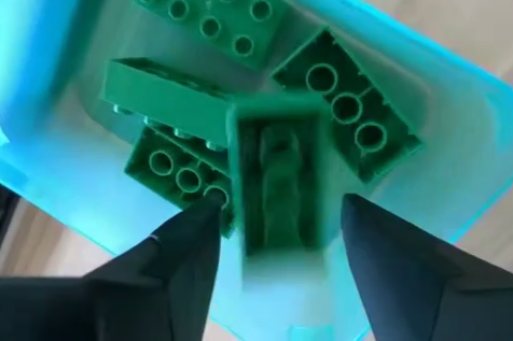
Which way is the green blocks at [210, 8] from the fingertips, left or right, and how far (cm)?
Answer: left: 3.0 cm
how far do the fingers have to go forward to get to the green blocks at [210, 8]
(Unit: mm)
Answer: 64 mm
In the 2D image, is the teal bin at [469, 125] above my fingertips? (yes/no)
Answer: yes
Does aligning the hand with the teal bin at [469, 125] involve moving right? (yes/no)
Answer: yes
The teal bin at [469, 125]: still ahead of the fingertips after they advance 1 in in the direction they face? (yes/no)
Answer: yes
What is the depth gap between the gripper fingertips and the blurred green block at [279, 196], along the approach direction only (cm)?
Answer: 0.8 cm
